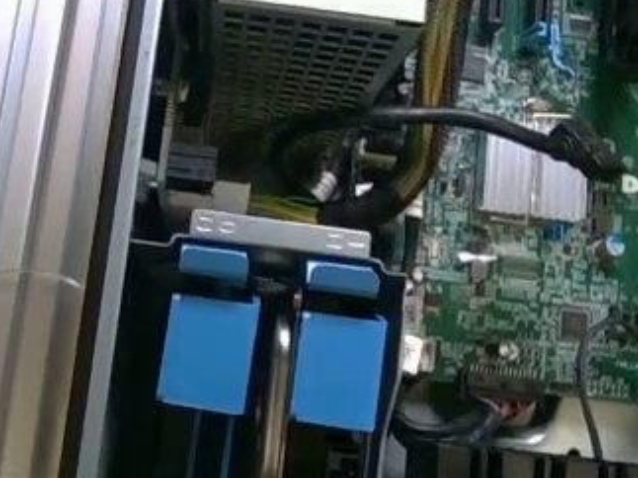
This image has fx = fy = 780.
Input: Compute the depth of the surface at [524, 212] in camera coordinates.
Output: 339 millimeters
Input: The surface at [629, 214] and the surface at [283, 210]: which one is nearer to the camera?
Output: the surface at [283, 210]
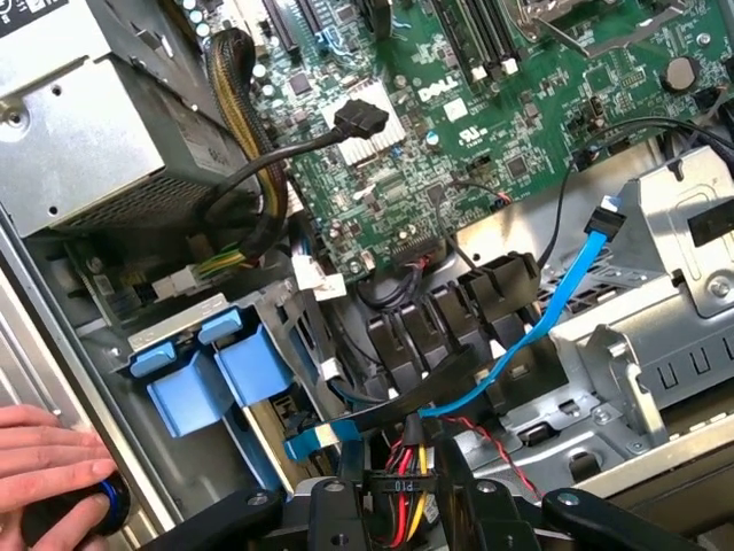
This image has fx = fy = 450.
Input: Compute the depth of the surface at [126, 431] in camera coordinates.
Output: 178 millimeters
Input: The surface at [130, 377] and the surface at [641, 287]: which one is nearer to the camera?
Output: the surface at [130, 377]
